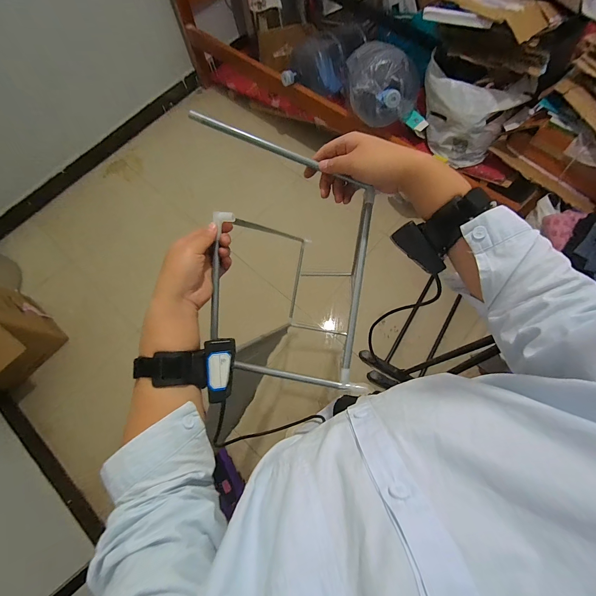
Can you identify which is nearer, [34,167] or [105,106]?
[34,167]

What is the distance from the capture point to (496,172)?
111.8 centimetres

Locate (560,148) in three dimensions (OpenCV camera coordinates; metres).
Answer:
(0.844, -0.480, 0.968)

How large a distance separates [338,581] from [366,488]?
52 mm

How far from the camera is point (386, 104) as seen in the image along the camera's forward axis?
3.604 feet

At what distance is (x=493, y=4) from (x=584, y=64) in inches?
12.60

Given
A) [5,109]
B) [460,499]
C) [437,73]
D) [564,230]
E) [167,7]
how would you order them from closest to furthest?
[460,499]
[564,230]
[437,73]
[5,109]
[167,7]

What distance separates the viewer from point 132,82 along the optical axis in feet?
5.452

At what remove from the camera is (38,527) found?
1014 millimetres

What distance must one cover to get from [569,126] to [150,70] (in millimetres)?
1949

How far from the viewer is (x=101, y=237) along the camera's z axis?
1.565 m

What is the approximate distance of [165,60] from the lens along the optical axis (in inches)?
65.20

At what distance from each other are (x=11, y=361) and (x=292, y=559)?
1.416 meters

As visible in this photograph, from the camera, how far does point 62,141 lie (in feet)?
5.181

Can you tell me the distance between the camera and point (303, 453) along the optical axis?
26.0cm

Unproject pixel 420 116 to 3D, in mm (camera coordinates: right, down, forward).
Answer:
(490, -728, 1207)

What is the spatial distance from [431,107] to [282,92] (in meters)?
0.782

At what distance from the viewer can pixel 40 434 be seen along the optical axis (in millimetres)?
1233

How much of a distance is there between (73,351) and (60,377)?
122mm

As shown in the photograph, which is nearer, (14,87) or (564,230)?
(564,230)

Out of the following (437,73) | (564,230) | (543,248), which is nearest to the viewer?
(543,248)

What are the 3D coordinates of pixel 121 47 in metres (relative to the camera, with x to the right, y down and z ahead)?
(-0.922, -1.308, 1.574)

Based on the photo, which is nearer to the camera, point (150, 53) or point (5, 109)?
point (5, 109)
